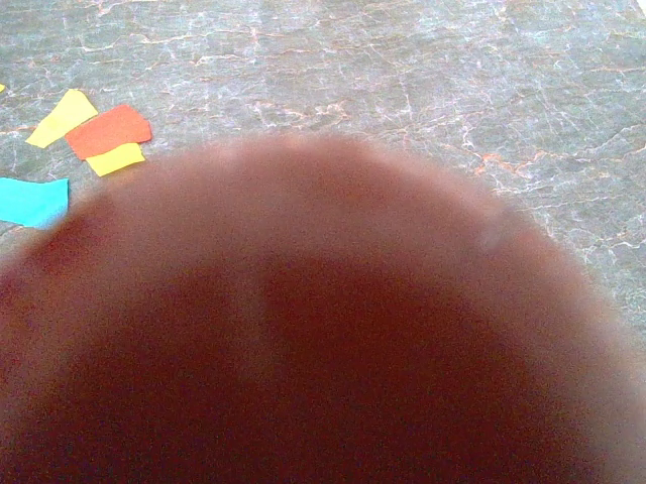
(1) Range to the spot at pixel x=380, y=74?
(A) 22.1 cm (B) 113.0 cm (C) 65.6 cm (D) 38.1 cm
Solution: D
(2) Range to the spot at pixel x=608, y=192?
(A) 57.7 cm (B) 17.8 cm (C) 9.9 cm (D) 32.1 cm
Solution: D
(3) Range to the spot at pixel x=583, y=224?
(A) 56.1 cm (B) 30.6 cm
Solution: B
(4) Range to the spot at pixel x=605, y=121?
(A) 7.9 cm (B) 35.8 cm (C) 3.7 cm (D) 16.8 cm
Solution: B
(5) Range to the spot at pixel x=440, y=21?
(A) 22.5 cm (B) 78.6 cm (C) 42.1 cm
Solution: C
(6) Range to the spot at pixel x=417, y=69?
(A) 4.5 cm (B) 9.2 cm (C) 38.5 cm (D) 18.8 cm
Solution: C
